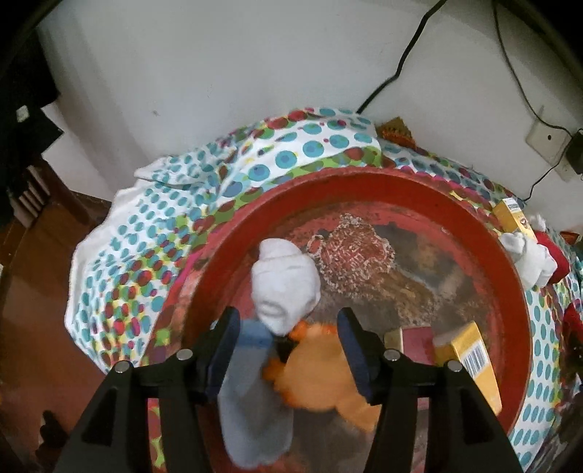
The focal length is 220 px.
In camera terms, the target is the orange plush toy @ <321, 368>: what left/right, up/down and forward/back move should the pale grey-blue sock @ <251, 400> make to get there?
(A) right by 3.9cm, then up by 1.9cm, then forward by 0.8cm
(B) left by 3.9cm, then up by 1.9cm, then forward by 0.8cm
A

Which horizontal direction must the dark red box @ <415, 342> itself travel to be centred in the picture?
(A) right
(B) left
B

Is the white rolled sock @ <284, 280> too wide to fit in the gripper, which opens to 7.2cm?
(A) Yes
(B) No
B

